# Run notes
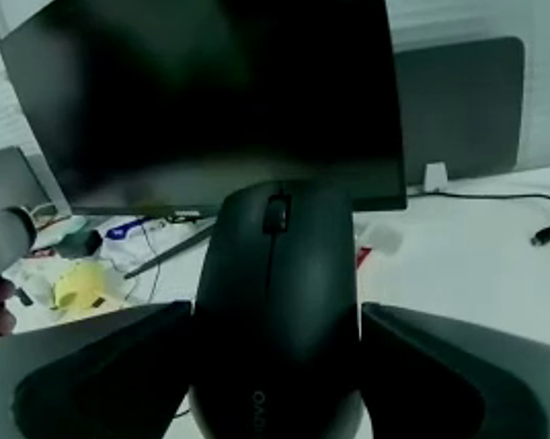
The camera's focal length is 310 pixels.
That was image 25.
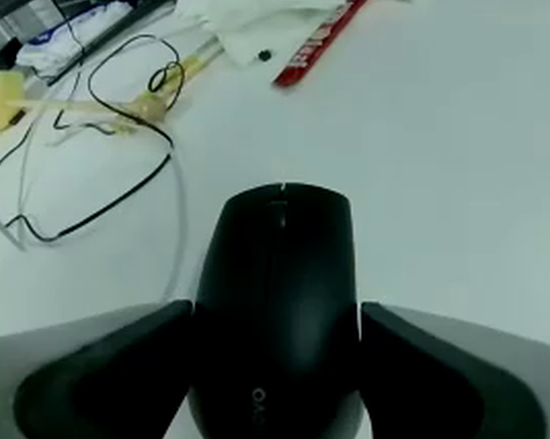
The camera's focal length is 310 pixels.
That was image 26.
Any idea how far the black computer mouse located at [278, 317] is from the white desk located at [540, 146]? around 6.9 inches
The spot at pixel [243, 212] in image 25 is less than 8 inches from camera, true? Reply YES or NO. YES
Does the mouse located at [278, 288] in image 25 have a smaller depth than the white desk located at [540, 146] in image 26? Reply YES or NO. YES
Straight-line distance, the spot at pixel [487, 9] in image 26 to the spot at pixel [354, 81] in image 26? around 6.2 inches
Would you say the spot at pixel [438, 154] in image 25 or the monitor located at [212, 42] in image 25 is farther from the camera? the spot at pixel [438, 154] in image 25
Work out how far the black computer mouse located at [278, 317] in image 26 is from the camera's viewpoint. around 4.3 inches
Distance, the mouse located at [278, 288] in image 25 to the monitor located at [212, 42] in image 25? around 11.6 inches
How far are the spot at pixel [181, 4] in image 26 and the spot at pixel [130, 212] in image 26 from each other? around 8.2 inches
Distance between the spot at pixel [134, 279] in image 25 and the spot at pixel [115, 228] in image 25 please around 5.6 inches
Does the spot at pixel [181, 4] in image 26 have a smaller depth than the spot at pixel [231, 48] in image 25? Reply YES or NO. YES
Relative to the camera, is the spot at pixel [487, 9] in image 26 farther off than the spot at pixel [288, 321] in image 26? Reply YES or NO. YES
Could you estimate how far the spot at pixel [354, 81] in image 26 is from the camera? around 8.0 inches
